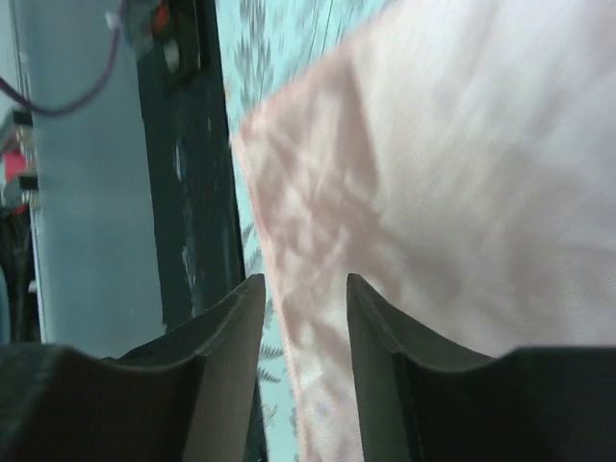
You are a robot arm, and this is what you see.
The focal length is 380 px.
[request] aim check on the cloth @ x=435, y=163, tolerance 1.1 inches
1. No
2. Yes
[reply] 1.
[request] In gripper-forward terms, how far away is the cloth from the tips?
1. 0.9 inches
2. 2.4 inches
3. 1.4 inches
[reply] 2.
